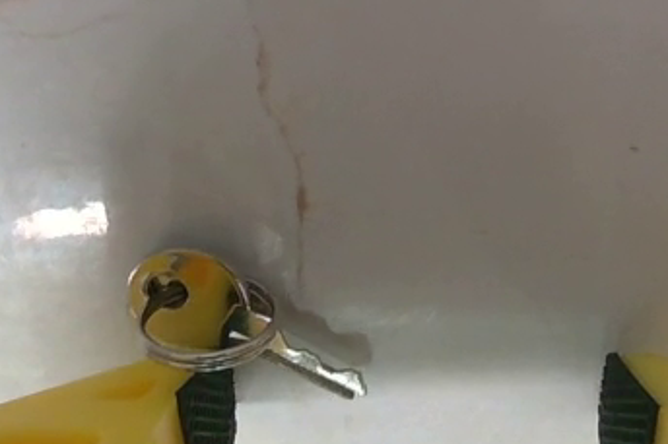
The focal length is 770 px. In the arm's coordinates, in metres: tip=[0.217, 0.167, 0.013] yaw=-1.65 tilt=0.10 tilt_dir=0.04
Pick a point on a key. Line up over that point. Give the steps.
Key: pixel (284, 351)
Going straight down, the gripper lands at: (418, 376)
Gap right in the picture ≈ -0.017 m
Gap up in the picture ≈ 0.004 m
Picture right, in the arm's axes = (cos(yaw), sin(yaw)) = (cos(-1.65), sin(-1.65)) = (-0.079, -0.997)
Picture up, in the arm's axes = (-sin(yaw), cos(yaw)) = (0.997, -0.079)
Move = gap right · picture right + gap up · picture up = -0.017 · (-0.079, -0.997) + 0.004 · (0.997, -0.079) = (0.005, 0.017) m
Goal = tip + move = (0.217, 0.167) + (0.005, 0.017) = (0.222, 0.184) m
Length of the move = √(0.005² + 0.017²) = 0.018 m
Lined up to begin with (within 0.02 m)? 0.018 < 0.02, so yes
